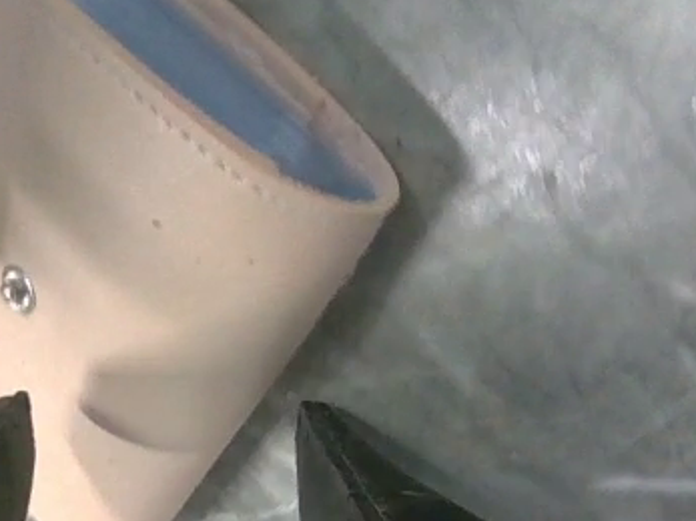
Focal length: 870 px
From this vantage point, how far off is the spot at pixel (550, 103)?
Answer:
about 11.7 cm
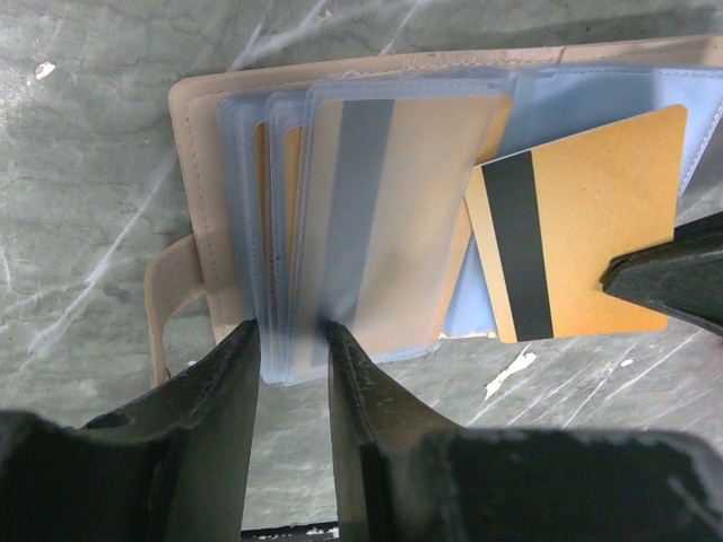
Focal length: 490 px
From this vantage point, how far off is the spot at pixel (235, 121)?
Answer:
about 11.5 cm
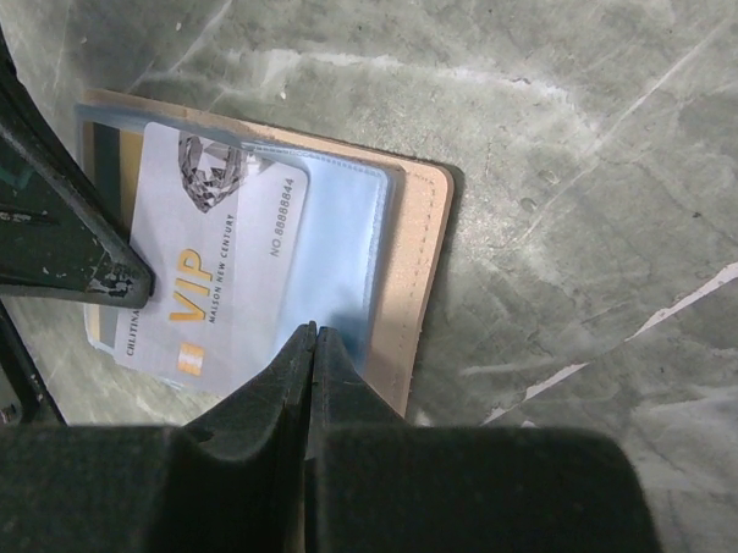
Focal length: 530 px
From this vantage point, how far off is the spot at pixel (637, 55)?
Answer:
about 10.2 cm
